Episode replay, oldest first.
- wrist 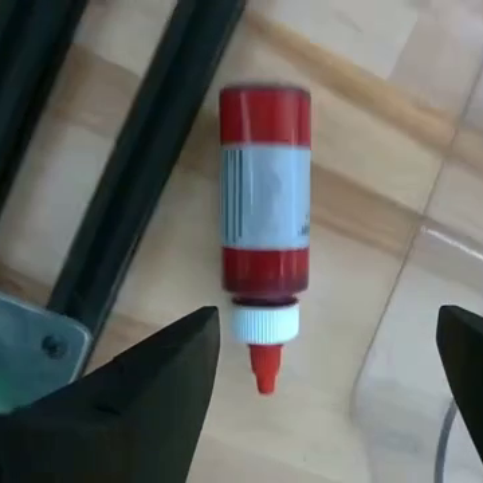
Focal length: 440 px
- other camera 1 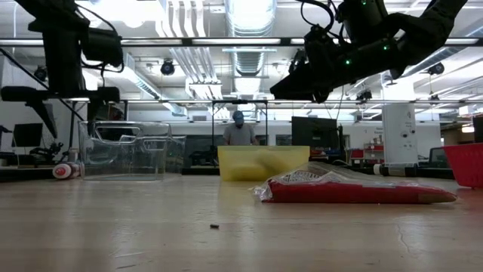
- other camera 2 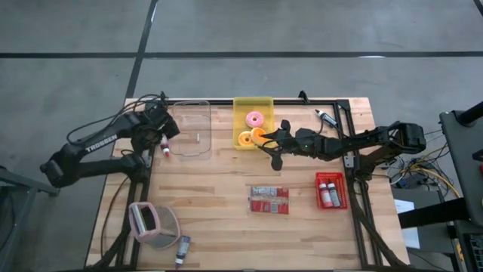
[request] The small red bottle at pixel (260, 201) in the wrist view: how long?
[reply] 12.0 centimeters
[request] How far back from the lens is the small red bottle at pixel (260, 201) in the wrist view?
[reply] 15.6 centimeters
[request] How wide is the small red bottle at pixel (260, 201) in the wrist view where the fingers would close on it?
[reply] 3.2 centimeters
